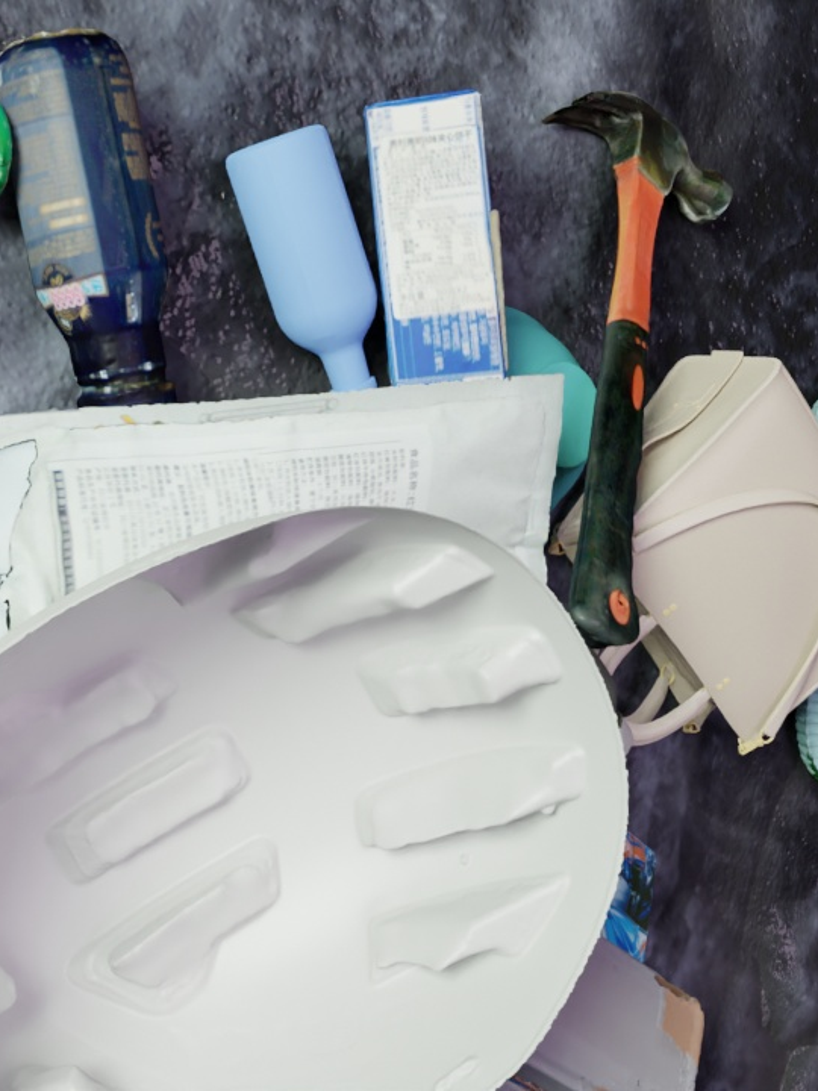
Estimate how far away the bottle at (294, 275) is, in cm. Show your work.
Edges: (272, 137), (355, 390)
Actual size ≈ 12.2 cm
Apparent size = √((355 - 272)² + (390 - 137)²) = 266 px
Focal length ≈ 1390 px
Depth = focal length × actual size / apparent size = 1390 × 12.2 / 266 = 63.8 cm
